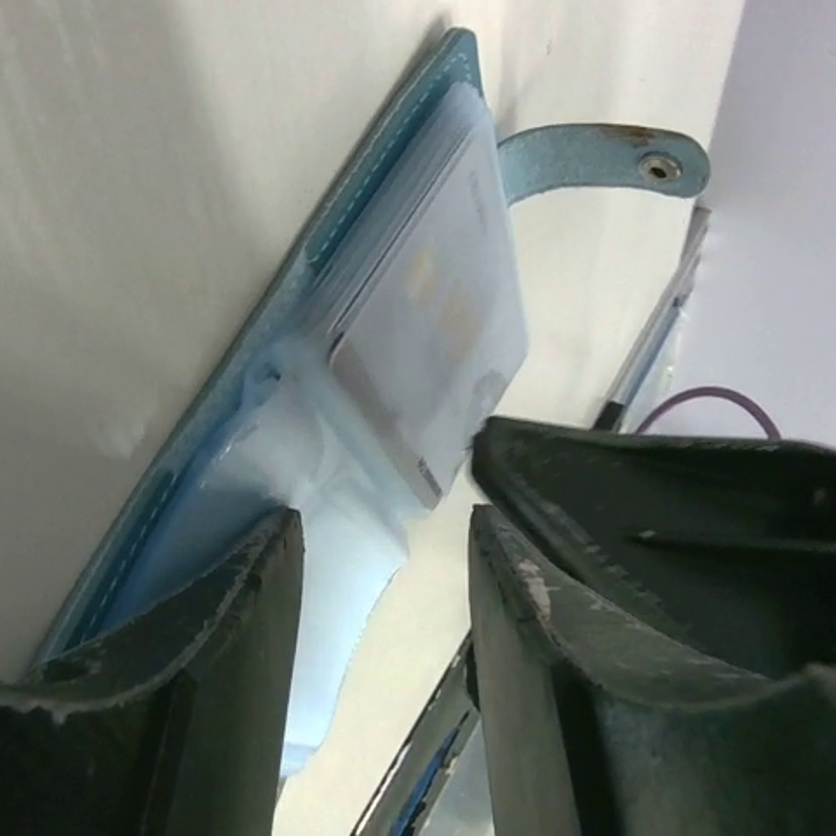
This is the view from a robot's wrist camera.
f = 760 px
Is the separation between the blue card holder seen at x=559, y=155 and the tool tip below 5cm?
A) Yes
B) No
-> B) No
